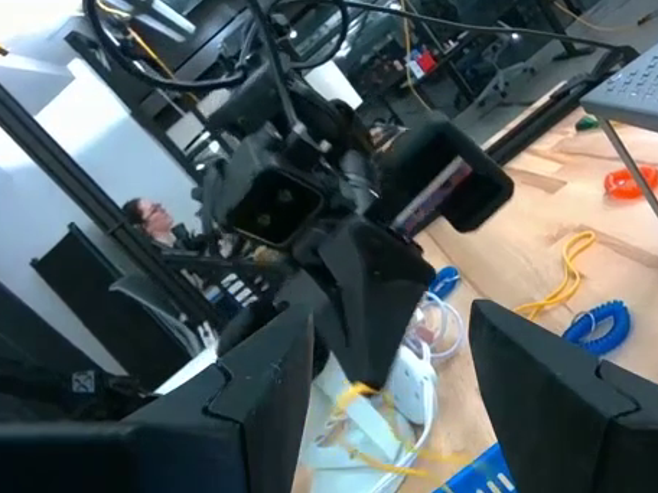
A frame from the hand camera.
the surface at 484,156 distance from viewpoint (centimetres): 22.2
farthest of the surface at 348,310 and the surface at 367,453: surface at 367,453
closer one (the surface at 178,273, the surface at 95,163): surface at 178,273
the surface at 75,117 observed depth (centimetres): 349.4
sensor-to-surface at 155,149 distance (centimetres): 356.5
